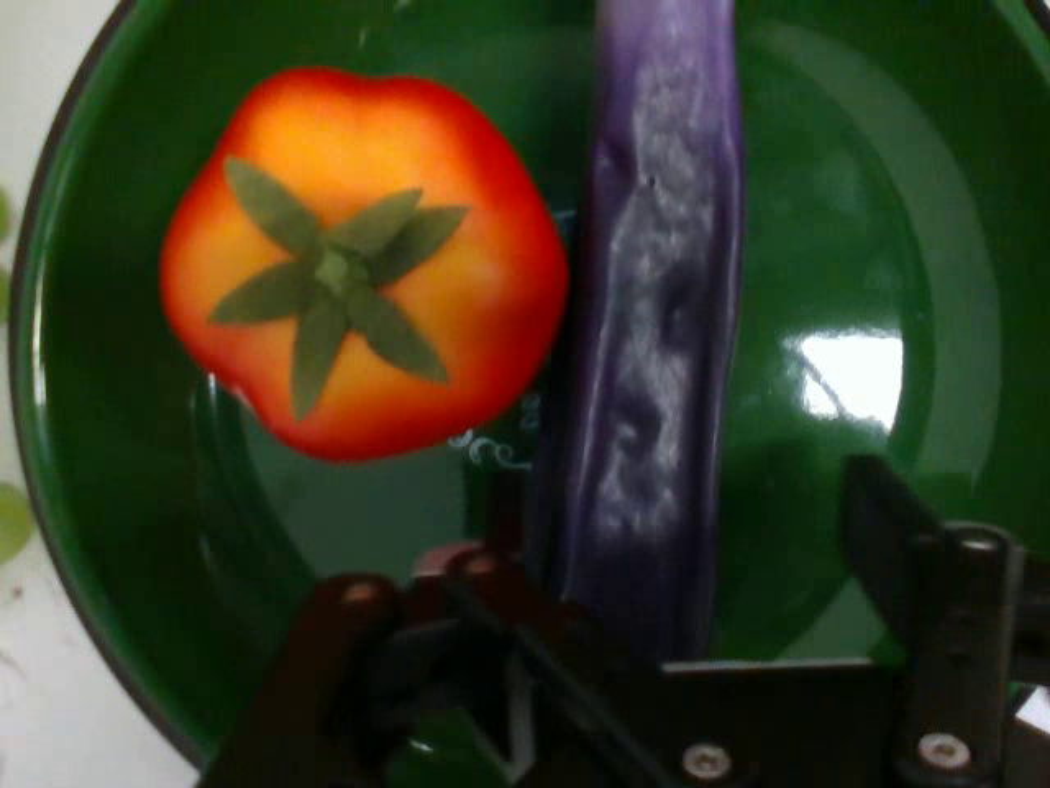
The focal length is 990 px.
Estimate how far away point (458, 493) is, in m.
0.23
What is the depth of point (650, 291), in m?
0.18
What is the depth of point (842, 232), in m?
0.22
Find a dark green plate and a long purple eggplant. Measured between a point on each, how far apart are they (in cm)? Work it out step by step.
Dark green plate: at (894, 335), depth: about 22.1 cm
Long purple eggplant: at (625, 516), depth: about 18.5 cm
Offset in the image plane: about 7.2 cm
Depth offset = 22.1 - 18.5 = 3.6 cm
Total distance = sqrt(offset in the image plane^2 + depth offset^2) = sqrt(7.2^2 + 3.6^2) = 8.0 cm
